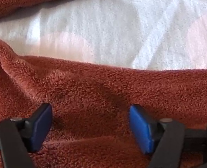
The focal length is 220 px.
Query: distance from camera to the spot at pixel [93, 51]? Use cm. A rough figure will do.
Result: Approximately 20 centimeters.
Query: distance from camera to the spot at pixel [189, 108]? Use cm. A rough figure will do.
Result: Approximately 14 centimeters.
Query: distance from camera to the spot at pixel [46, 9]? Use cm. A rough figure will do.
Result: Approximately 23 centimeters.
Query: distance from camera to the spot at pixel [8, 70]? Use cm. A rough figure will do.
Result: Approximately 18 centimeters.
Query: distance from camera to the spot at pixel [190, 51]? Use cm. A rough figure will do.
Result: Approximately 19 centimeters.
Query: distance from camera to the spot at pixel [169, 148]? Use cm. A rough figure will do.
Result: Approximately 8 centimeters.
